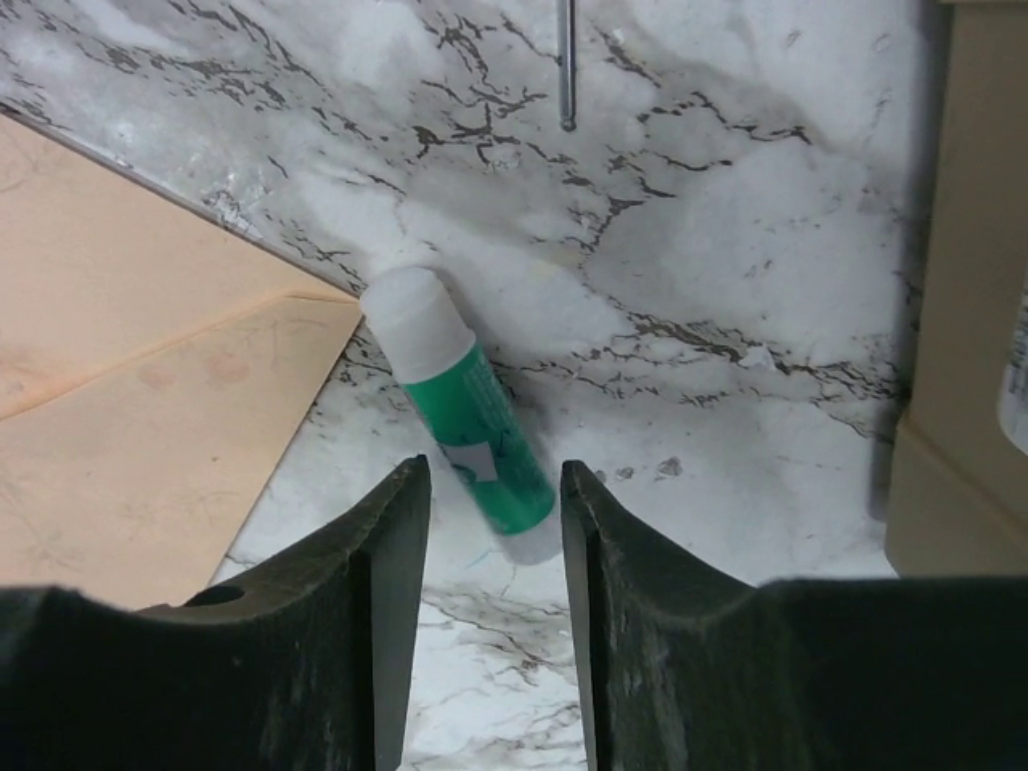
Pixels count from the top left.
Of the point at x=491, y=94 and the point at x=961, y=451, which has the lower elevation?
The point at x=491, y=94.
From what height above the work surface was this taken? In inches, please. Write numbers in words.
Five inches.
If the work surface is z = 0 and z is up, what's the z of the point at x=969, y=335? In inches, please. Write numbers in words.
One inch.
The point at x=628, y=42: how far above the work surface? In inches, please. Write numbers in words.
Zero inches.
